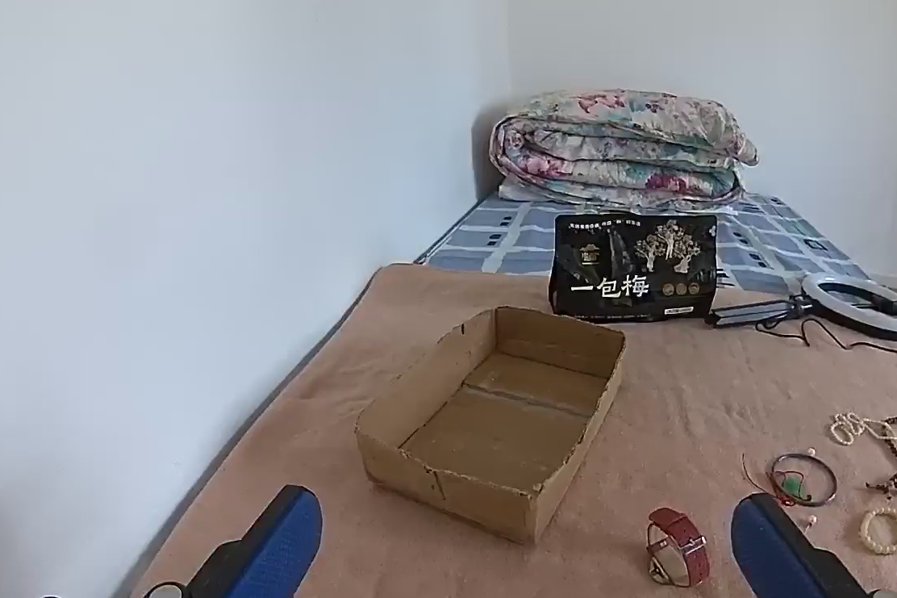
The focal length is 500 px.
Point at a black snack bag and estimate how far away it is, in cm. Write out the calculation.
Position in the image: (620, 266)
Endpoints: (633, 214), (633, 320)
Size in pixels = 320 - 214 = 106 px
Real size ≈ 14.9 cm
Depth = focal length × real size / size in pixels = 500 × 14.9 / 106 = 70.3 cm
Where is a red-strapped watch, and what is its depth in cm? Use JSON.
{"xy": [673, 543], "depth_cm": 31.5}
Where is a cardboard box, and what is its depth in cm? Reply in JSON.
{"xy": [486, 434], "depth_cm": 47.3}
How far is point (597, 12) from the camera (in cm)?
145.1
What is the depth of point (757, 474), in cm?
42.2
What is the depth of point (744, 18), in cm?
136.1
